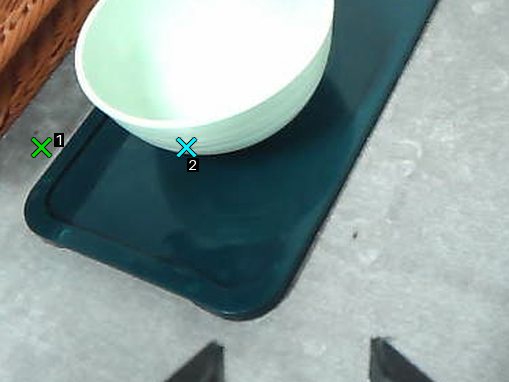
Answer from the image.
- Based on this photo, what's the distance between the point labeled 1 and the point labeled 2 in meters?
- Somewhere around 0.131 m.
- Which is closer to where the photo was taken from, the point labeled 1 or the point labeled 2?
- The point labeled 2, it seems.
